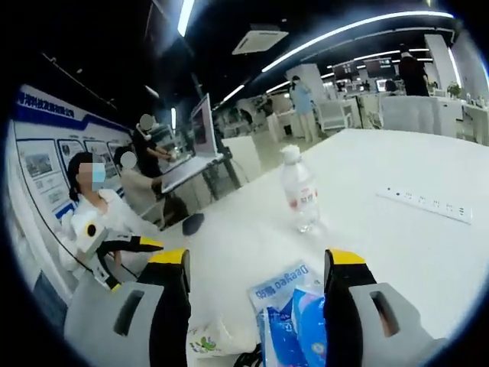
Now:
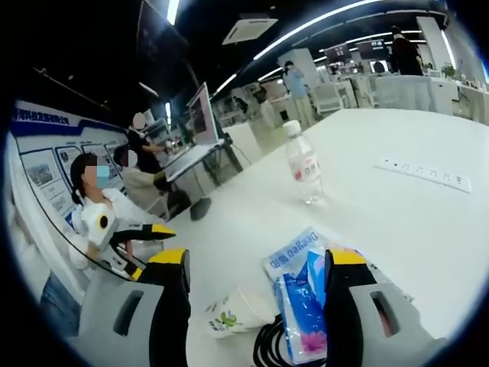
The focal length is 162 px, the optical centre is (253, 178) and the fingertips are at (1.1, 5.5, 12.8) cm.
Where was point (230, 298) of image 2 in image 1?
[211, 326]
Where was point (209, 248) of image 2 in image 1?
[198, 268]
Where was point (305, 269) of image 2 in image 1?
[290, 305]
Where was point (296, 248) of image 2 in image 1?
[284, 281]
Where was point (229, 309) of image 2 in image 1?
[209, 335]
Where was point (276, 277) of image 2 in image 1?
[260, 309]
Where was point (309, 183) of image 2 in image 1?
[304, 213]
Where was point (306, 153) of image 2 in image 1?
[304, 181]
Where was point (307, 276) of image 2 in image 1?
[291, 312]
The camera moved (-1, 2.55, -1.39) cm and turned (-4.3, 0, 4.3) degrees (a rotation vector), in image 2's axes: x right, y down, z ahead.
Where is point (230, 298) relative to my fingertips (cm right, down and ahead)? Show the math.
In image 1: (211, 326)
Lens distortion: too large to triangulate
Depth ≈ 15.3 cm
Right of the camera ≈ -2.8 cm
Down from the camera ≈ 14.4 cm
Offset = (right, down, depth) - fingertips = (-2.8, 14.4, 15.3) - (1.1, 5.5, 12.8) = (-3.9, 8.9, 2.5) cm
Between the fingers? no
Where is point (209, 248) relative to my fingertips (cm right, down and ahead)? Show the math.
In image 1: (198, 268)
Lens distortion: too large to triangulate
Depth ≈ 34.2 cm
Right of the camera ≈ -10.2 cm
Down from the camera ≈ 16.3 cm
Offset = (right, down, depth) - fingertips = (-10.2, 16.3, 34.2) - (1.1, 5.5, 12.8) = (-11.3, 10.8, 21.4) cm
Between the fingers? no
